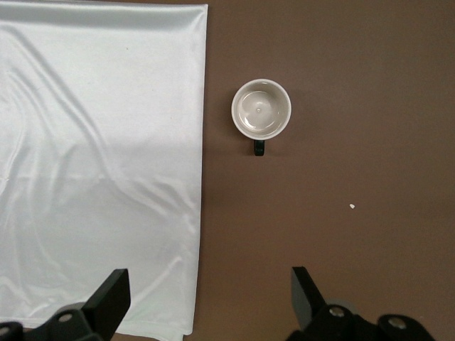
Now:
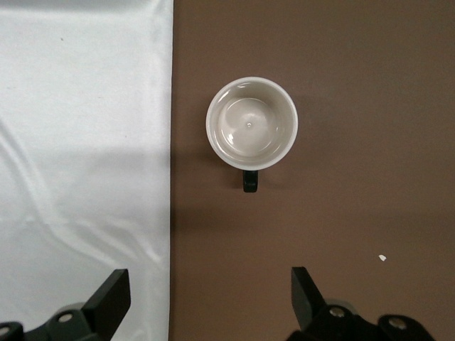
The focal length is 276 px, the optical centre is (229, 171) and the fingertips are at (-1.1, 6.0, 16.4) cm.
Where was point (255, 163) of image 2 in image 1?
[262, 135]
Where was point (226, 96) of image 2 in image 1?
[243, 90]
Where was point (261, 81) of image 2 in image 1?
[268, 82]
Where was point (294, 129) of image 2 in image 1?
[289, 113]
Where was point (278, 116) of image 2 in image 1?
[279, 104]
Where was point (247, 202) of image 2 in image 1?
[256, 165]
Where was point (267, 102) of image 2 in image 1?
[271, 94]
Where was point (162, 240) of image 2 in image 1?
[196, 191]
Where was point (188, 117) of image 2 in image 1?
[215, 104]
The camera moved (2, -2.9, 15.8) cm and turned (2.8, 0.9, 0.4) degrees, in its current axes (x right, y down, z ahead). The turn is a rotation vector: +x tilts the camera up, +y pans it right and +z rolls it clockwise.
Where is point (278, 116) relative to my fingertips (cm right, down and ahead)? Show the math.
Match in image 1: (279, 104)
Lens distortion: small
Without the rotation = (279, 104) rotated by (-2.8, -0.9, -0.4) degrees = (274, 118)
Shift in x = 274 - 278 = -4 px, too small to triangulate
Estimated depth ≈ 34.3 cm
Right of the camera = (x - centre x) * depth / focal length = (278 - 229) * 34.3 / 276 = 6.1 cm
Down from the camera = (y - centre y) * depth / focal length = (116 - 171) * 34.3 / 276 = -6.8 cm
From the fingertips = (right, down, depth) - fingertips = (6.1, -6.8, 34.3) - (-1.1, 6.0, 16.4) = (7.2, -12.8, 17.9) cm
If I closed now, would that point be between the fingertips? no
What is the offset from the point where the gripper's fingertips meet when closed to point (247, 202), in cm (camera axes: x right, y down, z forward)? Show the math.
Match in image 1: (256, 165)
Lens distortion: small
Without the rotation = (256, 165) rotated by (-2.8, -0.9, -0.4) degrees = (252, 178)
Shift in y = 178 - 202 = -24 px
Pixels from centre = 178 - 171 = 7 px
Depth = (focal length * move down - pixels from centre * move ahead) / shift = (276 * (-2.9) - 7 * 15.8) / (-24) = (-800.4 - 110.6) / (-24) = -911 / (-24) = 38.0 cm
Right of the camera = (x - centre x) * depth / focal length = (247 - 229) * 38.0 / 276 = 2.5 cm
Down from the camera = (y - centre y) * depth / focal length = (202 - 171) * 38.0 / 276 = 4.3 cm
From the fingertips = (right, down, depth) - fingertips = (2.5, 4.3, 38.0) - (-1.1, 6.0, 16.4) = (3.6, -1.7, 21.6) cm
If I closed now, would that point be between the fingertips? no
